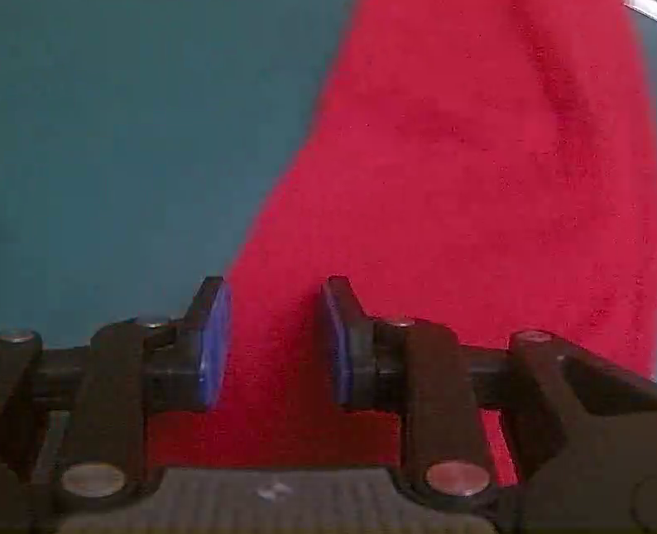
distance camera to the surface at [246, 36]: 8.1 in
extra depth of the flat red garment near [480, 112] over the surface at [382, 449]: 1.6 in
lens-to-surface at [277, 276] distance: 6.7 in
